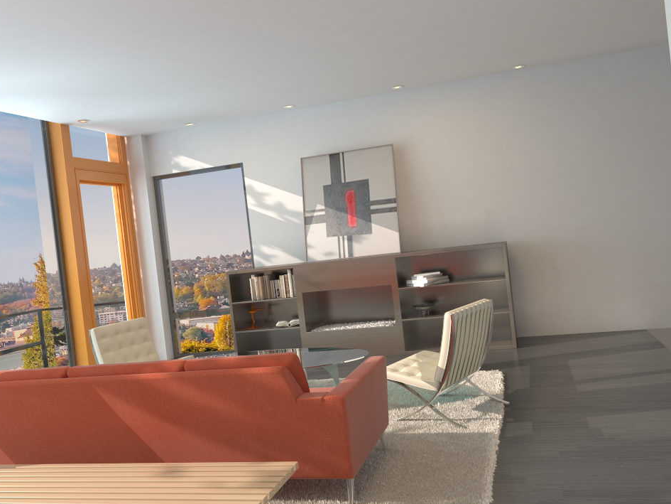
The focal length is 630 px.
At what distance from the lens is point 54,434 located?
3.66 meters

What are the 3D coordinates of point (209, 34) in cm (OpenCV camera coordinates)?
(-101, -173, 502)

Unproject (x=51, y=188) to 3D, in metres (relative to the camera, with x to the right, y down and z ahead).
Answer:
(-3.38, -0.76, 7.54)

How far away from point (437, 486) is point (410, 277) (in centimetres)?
445

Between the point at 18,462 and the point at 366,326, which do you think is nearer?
the point at 18,462

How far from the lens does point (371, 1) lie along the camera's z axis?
15.4 feet

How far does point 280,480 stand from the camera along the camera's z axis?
2.86 metres

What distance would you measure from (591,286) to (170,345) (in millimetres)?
5596

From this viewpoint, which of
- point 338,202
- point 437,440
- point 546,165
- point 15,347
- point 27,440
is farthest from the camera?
point 338,202

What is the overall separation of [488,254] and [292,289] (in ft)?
7.82

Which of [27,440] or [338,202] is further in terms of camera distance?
[338,202]

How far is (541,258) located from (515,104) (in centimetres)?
184

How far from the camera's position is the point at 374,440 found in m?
3.69

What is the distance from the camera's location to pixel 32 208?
7.23m

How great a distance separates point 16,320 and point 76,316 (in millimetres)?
818

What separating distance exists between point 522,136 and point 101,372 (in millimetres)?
5595

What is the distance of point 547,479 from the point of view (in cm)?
339

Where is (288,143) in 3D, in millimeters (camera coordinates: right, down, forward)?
(-613, -1413, 8240)

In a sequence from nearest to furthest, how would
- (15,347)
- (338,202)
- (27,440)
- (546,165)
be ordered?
1. (27,440)
2. (15,347)
3. (546,165)
4. (338,202)

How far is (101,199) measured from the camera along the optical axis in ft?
27.1

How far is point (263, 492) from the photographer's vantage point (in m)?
2.74

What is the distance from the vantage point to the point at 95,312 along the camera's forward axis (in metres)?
7.95

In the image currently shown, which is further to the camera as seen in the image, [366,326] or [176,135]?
[176,135]
